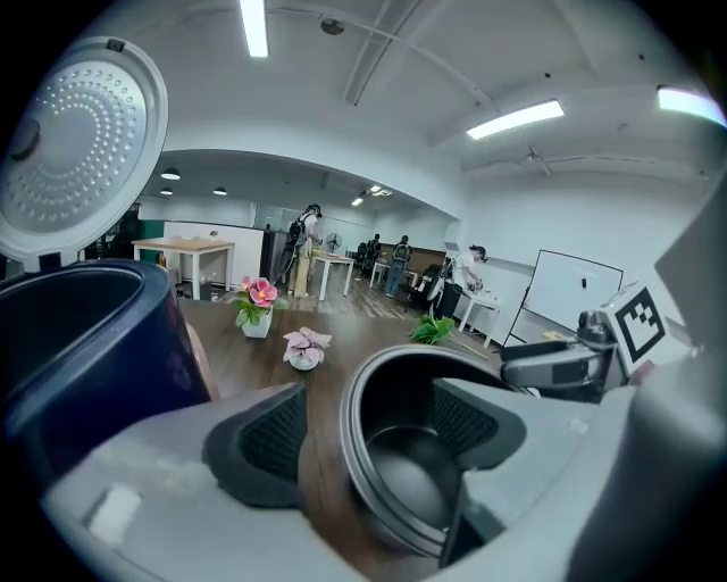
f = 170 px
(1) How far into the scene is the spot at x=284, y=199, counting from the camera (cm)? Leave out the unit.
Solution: 436.6
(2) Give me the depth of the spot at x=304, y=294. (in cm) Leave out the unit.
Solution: 278.8
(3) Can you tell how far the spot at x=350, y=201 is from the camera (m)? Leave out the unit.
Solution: 4.833
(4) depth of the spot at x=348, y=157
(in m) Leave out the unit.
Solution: 2.182
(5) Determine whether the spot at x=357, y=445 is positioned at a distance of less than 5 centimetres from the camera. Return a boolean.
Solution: false
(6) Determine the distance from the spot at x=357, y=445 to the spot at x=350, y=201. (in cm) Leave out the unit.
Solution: 566.6
